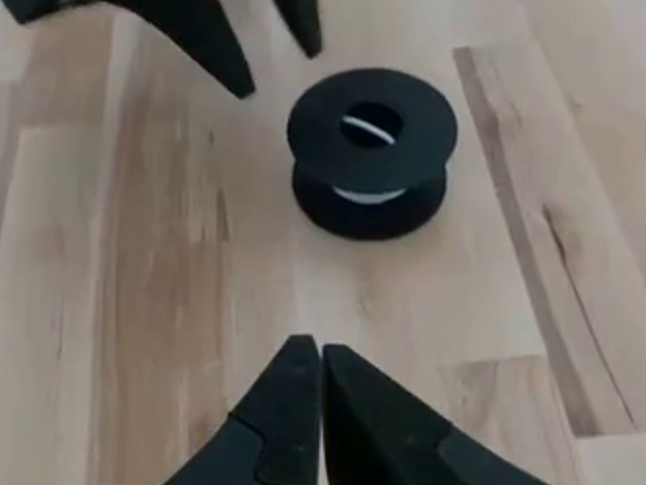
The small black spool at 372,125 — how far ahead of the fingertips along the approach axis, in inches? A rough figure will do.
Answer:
6
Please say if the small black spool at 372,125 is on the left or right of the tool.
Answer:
right
